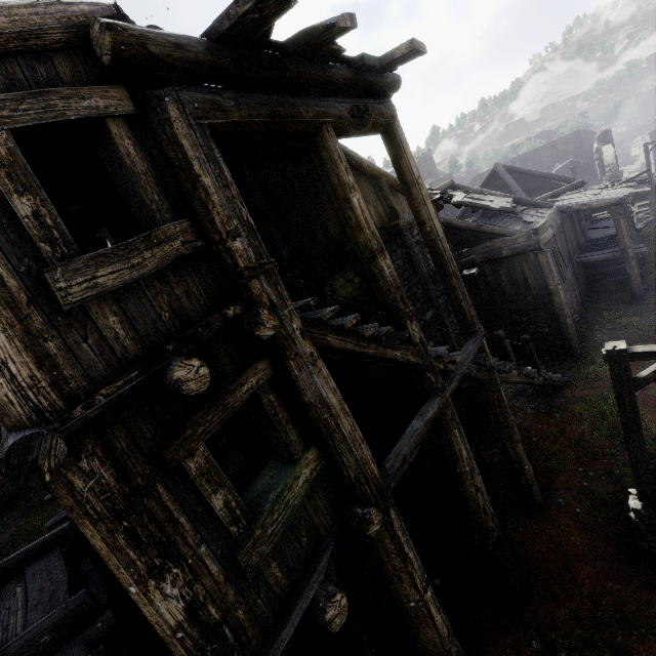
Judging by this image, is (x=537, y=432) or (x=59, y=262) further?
(x=537, y=432)

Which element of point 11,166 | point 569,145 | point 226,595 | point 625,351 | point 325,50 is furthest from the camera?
point 569,145

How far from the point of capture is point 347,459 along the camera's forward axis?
13.2 feet

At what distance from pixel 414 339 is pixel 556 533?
6.62 m

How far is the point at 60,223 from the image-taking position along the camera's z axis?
255cm

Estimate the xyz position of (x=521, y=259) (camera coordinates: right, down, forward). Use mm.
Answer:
(7957, -2807, 13508)

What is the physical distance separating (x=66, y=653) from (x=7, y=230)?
13.2 feet

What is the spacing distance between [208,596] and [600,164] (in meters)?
47.6

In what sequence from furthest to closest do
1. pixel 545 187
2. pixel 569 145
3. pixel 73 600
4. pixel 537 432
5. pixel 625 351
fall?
pixel 569 145, pixel 545 187, pixel 537 432, pixel 625 351, pixel 73 600

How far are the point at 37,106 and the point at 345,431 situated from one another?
4120 millimetres

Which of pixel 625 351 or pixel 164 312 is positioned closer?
pixel 164 312

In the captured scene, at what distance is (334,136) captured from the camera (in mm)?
4797

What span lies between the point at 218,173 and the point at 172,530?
334 centimetres

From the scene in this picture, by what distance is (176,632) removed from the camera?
8.59 feet

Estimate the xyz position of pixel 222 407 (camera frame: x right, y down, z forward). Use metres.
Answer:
(-1.02, 0.77, 3.18)

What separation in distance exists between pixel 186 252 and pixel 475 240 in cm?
1408

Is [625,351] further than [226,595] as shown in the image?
Yes

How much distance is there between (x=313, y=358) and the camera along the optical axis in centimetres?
385

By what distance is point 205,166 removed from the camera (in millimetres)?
3256

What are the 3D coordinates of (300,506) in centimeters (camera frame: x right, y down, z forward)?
(-31, 202, 371)

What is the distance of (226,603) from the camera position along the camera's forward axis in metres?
2.94

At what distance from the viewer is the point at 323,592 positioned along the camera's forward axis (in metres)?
3.30

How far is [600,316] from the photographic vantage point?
15547 millimetres
